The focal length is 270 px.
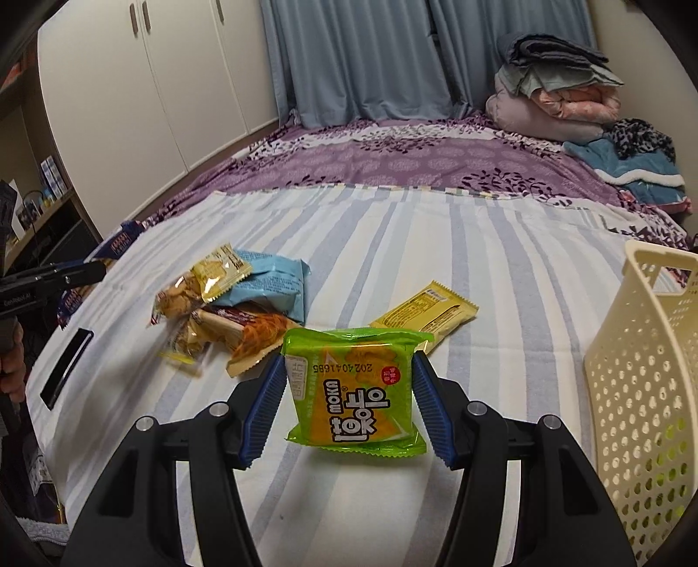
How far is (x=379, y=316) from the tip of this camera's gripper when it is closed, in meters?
0.109

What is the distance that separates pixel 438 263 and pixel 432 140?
819 millimetres

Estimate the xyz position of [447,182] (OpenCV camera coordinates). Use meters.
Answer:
(0.247, -0.262, 0.602)

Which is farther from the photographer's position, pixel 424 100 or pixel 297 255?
pixel 424 100

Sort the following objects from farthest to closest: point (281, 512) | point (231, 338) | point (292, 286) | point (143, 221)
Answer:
point (143, 221), point (292, 286), point (231, 338), point (281, 512)

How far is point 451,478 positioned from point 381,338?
0.350 ft

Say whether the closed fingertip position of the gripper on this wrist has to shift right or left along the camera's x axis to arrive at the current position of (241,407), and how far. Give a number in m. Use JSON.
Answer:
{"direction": "left", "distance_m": 0.035}

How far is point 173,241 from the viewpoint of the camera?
48.5 cm

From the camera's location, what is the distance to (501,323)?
202 mm

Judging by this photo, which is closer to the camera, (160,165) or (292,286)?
(292,286)

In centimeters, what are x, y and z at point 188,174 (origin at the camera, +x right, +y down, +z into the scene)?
(-63.6, -45.0, 86.3)

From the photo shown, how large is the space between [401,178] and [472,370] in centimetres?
58.3

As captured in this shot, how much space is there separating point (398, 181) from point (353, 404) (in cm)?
62.9

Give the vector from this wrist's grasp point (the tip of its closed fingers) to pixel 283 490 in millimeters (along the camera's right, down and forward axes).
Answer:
(-44, 96, 6)

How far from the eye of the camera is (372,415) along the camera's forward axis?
111mm

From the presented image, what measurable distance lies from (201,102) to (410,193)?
0.975m

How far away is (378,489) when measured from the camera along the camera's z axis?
0.130 metres

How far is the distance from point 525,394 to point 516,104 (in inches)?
48.68

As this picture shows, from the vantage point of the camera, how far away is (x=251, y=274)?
241 millimetres

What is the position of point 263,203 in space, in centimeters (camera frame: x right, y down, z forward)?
(-21.6, -21.6, 63.8)

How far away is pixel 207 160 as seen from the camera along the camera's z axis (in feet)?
3.070

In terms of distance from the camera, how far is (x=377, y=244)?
0.324m

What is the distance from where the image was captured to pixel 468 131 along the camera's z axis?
3.009 feet

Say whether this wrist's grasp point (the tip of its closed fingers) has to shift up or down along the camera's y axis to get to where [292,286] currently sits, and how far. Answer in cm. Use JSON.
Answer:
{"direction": "up", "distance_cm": 3.7}

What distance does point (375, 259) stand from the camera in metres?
0.300

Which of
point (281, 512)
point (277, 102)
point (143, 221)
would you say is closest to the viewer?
point (281, 512)
